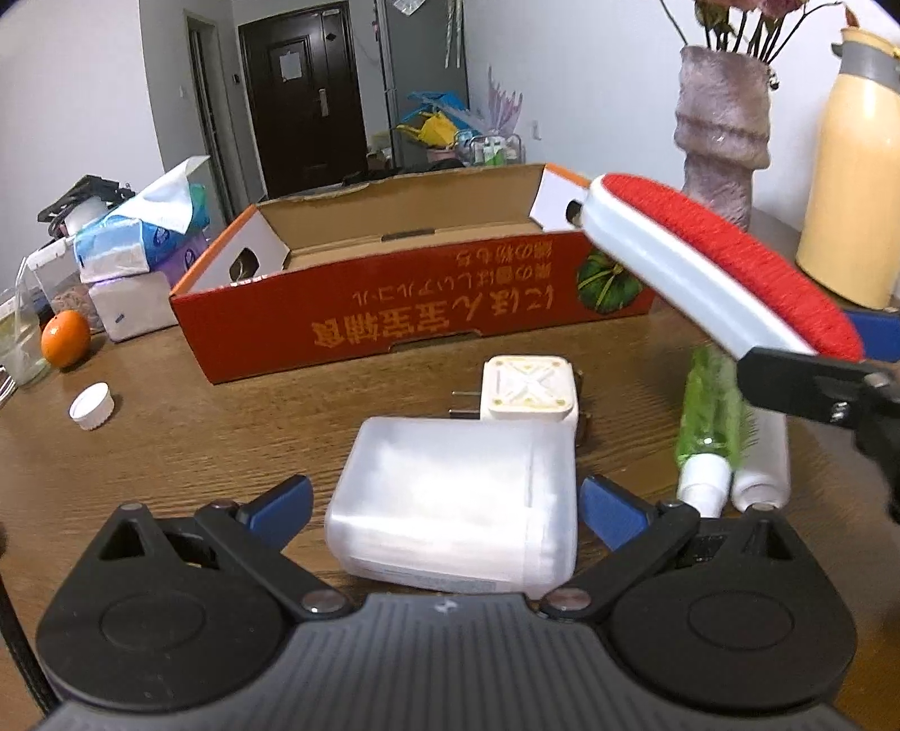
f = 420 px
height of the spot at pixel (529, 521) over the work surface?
It's 3.8 centimeters up.
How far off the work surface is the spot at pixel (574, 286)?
Its height is 3.1 centimeters.
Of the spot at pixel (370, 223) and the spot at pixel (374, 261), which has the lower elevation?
The spot at pixel (370, 223) is lower.
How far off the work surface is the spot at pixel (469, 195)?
It's 3.7 centimeters up.
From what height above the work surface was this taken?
The camera is at 15.5 centimeters.
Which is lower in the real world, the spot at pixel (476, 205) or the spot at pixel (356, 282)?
It's the spot at pixel (476, 205).
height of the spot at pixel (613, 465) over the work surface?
Its height is 0.0 centimeters.
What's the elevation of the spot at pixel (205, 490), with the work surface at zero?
Its height is 0.0 centimeters.
